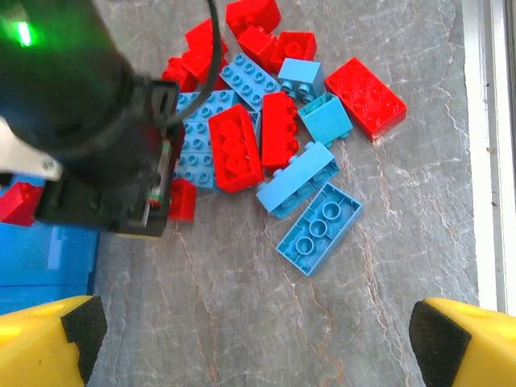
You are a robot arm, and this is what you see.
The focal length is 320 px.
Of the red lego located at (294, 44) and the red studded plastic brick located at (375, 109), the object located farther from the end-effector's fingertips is the red lego.
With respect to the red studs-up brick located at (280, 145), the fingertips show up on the left side of the frame.
